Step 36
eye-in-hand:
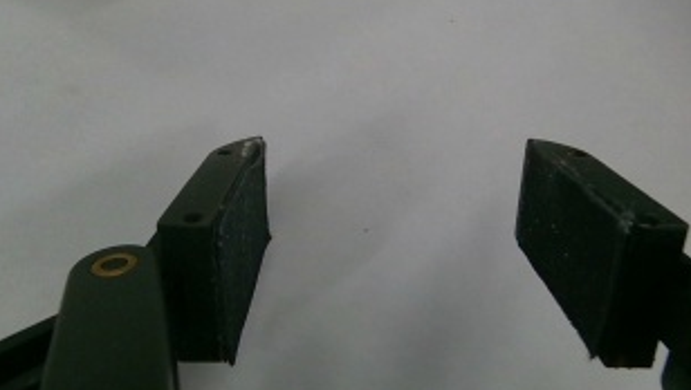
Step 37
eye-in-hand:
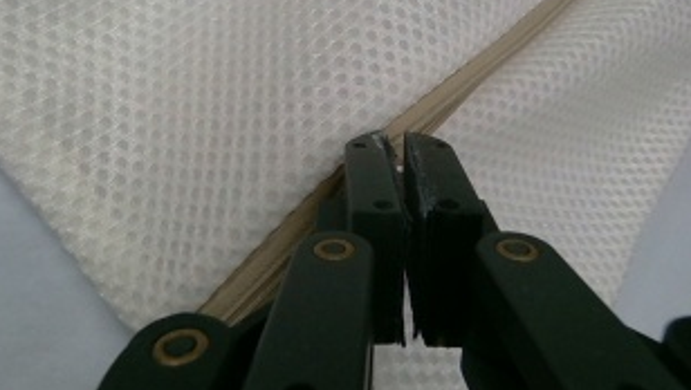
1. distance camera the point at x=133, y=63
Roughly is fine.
Measured from the camera, the point at x=133, y=63 is 11 cm away.
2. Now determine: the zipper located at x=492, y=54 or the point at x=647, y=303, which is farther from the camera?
Of the zipper located at x=492, y=54 and the point at x=647, y=303, the one sitting further away is the point at x=647, y=303.
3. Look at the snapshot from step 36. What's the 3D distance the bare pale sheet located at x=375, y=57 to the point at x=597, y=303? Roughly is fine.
The direct distance between the bare pale sheet located at x=375, y=57 and the point at x=597, y=303 works out to 10 cm.
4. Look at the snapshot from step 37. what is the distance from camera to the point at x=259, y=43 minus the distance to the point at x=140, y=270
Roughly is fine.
The point at x=259, y=43 sits deeper in the scene than the point at x=140, y=270, by 2 cm.
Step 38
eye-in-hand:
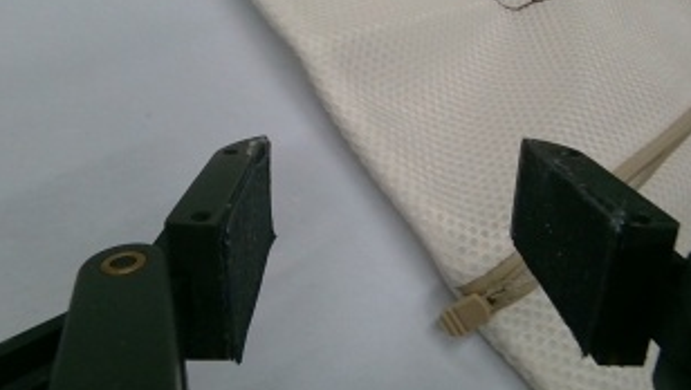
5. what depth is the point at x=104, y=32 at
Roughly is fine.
In this image, the depth of the point at x=104, y=32 is roughly 18 cm.
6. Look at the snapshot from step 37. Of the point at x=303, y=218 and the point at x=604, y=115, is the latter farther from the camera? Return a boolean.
true
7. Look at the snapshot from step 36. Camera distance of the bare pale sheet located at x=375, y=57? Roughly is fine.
Relative to the camera, the bare pale sheet located at x=375, y=57 sits at a depth of 15 cm.
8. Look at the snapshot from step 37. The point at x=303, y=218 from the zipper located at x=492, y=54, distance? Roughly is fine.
Between the point at x=303, y=218 and the zipper located at x=492, y=54, the distance is 9 cm.
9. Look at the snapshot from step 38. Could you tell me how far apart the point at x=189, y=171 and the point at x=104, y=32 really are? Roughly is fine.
The point at x=189, y=171 and the point at x=104, y=32 are 7 cm apart.
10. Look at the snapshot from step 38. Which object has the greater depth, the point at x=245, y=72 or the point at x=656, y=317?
Checking the point at x=245, y=72 against the point at x=656, y=317, the farther from the camera turns out to be the point at x=245, y=72.
